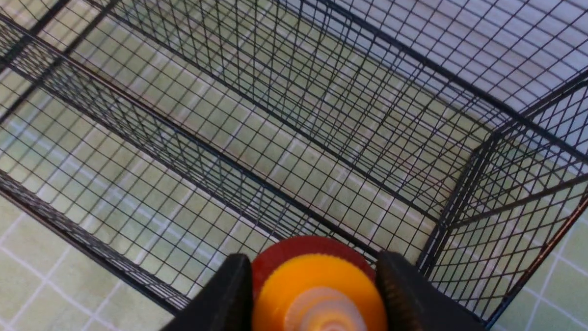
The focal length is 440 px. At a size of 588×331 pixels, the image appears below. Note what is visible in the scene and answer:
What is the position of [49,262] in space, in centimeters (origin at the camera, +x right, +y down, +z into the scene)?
(-19.1, 7.6, 35.2)

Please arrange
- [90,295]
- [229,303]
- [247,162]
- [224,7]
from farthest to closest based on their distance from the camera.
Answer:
[224,7], [247,162], [90,295], [229,303]

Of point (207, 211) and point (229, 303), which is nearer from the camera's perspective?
point (229, 303)

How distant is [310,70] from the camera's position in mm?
388

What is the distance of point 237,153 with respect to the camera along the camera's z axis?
394 millimetres

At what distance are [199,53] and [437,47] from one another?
0.704 feet

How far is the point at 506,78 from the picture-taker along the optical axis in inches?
13.26

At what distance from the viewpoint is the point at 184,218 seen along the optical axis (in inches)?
14.59

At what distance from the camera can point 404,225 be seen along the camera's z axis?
1.268 feet

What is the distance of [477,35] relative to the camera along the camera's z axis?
0.322 m

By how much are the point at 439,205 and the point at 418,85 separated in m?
0.108

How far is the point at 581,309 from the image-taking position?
1.237 feet

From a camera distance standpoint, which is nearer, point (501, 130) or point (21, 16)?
point (501, 130)

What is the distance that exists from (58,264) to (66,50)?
0.196 meters

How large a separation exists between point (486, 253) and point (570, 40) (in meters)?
0.190

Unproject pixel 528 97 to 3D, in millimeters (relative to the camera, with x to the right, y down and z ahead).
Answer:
(177, -51, 336)

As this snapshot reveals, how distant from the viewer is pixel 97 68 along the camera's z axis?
412mm
